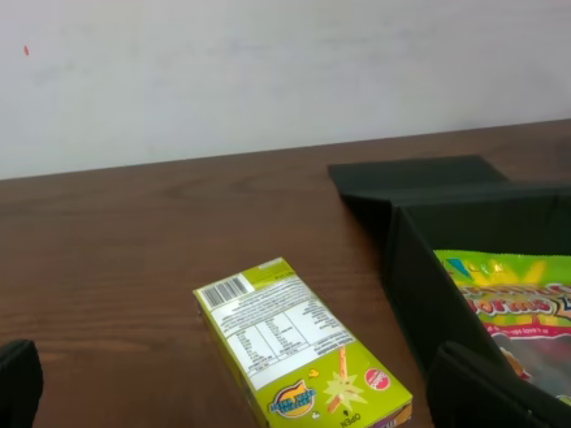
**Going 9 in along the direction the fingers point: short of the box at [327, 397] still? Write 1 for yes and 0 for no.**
0

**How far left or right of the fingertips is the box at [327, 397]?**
Probably 2.2 in right.

